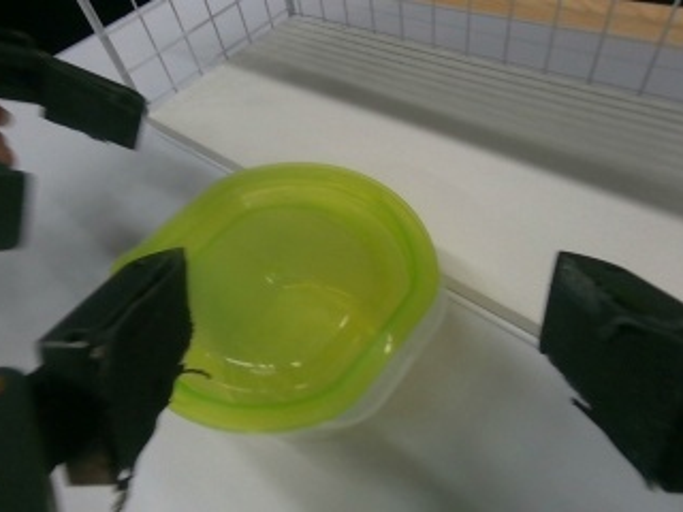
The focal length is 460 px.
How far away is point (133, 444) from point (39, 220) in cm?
27.4

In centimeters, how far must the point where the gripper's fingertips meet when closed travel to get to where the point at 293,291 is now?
6.6

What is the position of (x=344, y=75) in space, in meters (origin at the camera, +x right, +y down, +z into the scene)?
(0.002, -0.119, 0.307)

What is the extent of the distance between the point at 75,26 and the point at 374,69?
515mm

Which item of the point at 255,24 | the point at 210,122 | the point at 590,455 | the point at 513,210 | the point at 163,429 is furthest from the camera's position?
the point at 255,24

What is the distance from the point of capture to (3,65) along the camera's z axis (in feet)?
0.53

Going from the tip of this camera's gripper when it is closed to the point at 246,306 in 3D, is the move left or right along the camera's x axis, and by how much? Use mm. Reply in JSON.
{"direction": "left", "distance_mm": 39}

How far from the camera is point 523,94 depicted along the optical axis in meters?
0.27

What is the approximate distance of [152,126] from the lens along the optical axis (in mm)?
323

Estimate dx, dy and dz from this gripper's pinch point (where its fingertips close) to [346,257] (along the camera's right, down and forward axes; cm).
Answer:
(-0.2, -0.8, 5.8)

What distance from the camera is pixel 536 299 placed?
7.33 inches

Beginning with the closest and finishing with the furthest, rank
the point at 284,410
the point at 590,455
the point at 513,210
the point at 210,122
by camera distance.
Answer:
the point at 284,410
the point at 590,455
the point at 513,210
the point at 210,122

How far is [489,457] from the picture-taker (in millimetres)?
166

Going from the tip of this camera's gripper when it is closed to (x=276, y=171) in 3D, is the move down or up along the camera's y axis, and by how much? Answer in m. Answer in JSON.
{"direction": "up", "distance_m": 0.041}

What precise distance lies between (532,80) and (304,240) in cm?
18.5

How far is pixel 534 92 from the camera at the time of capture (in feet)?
0.87

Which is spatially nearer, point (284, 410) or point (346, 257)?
point (284, 410)

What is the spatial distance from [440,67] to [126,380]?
0.929ft

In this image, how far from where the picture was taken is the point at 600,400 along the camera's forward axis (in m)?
0.08

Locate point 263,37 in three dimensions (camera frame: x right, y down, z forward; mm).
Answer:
(-62, -172, 360)

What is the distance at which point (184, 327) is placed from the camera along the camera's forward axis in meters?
0.09

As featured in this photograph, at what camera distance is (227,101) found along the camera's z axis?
0.31m

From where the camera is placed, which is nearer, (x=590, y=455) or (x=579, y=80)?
(x=590, y=455)

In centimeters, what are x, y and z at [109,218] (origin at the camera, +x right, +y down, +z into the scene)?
(-14.2, -2.3, 27.7)

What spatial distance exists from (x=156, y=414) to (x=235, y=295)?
0.313ft

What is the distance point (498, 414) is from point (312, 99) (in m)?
0.21

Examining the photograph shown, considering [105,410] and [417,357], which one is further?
[417,357]
